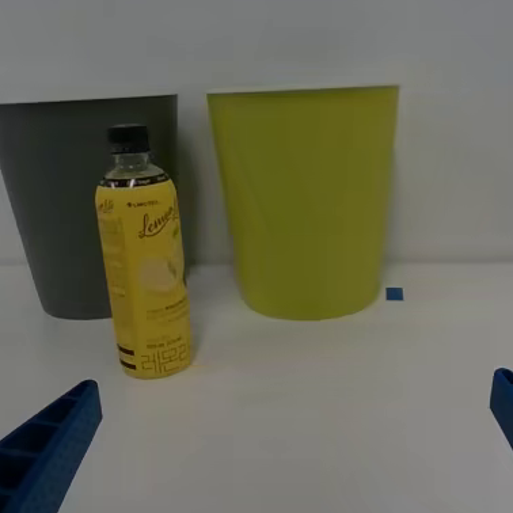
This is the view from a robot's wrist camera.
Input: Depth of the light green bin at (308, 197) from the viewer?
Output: Roughly 49.5 centimetres from the viewpoint.
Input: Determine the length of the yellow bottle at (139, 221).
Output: I'd guess 20.6 centimetres.
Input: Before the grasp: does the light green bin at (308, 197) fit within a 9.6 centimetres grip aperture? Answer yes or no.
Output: no
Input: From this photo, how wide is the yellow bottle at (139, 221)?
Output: It measures about 6.1 centimetres.
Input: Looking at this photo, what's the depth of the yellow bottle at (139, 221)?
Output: Approximately 40.4 centimetres.
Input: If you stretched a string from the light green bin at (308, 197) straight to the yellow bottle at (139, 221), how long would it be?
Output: Best guess: 16.1 centimetres.
